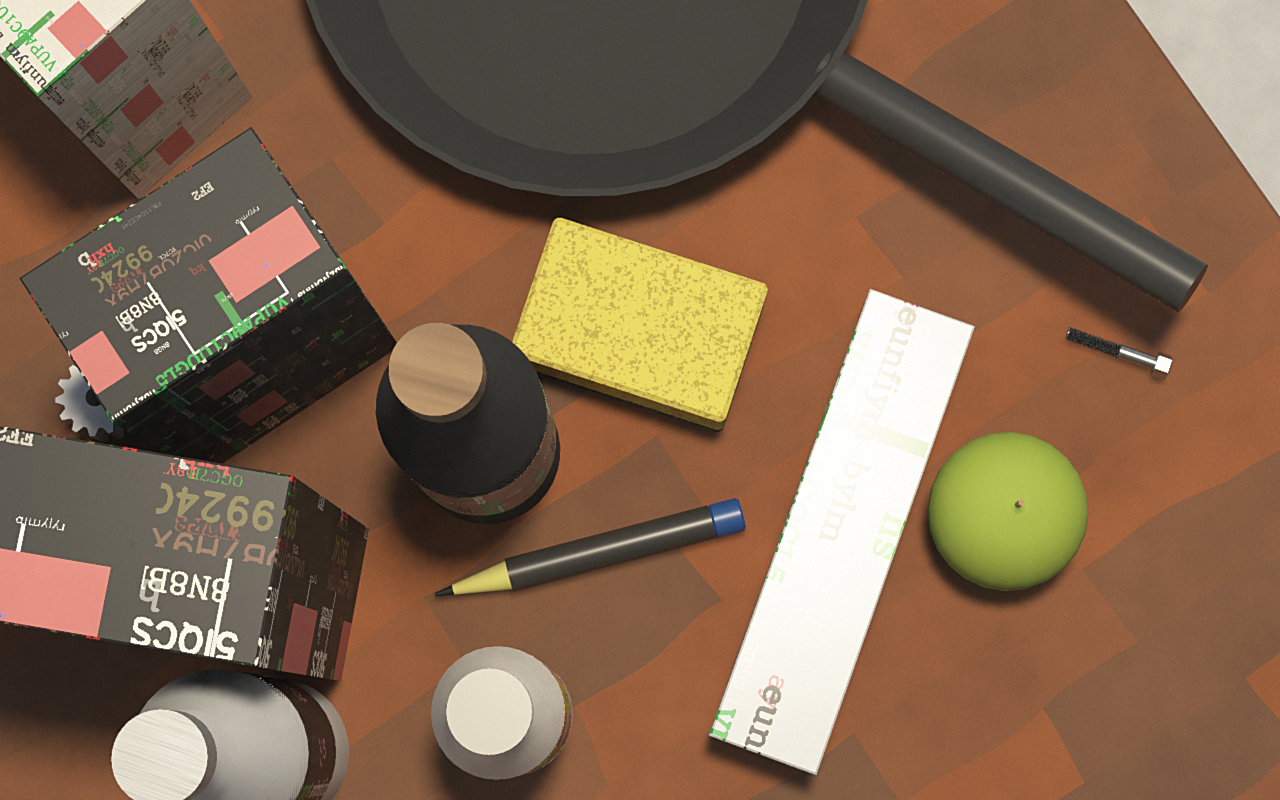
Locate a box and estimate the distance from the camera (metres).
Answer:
[841,532], 0.975 metres

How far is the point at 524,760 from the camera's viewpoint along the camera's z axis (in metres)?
0.90

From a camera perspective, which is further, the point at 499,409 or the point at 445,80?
the point at 445,80

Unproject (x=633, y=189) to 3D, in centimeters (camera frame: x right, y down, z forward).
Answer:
(-0.3, -8.4, 98.9)

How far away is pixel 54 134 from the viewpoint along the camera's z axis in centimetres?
104.1

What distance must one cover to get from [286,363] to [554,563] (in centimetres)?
14.5

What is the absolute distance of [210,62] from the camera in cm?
97.1

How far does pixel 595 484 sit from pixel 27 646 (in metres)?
0.24

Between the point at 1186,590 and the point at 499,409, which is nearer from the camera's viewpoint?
the point at 499,409

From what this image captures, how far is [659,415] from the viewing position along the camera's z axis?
3.353 feet

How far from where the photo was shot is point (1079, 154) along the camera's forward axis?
103.5 centimetres

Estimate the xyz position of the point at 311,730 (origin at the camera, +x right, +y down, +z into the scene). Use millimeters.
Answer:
(-120, 121, 908)

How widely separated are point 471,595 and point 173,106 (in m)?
0.23

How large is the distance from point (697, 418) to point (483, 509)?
0.10 meters

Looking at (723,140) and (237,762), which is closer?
(237,762)

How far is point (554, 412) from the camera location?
3.355ft

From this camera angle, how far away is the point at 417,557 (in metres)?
1.01

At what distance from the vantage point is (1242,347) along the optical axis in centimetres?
102.3
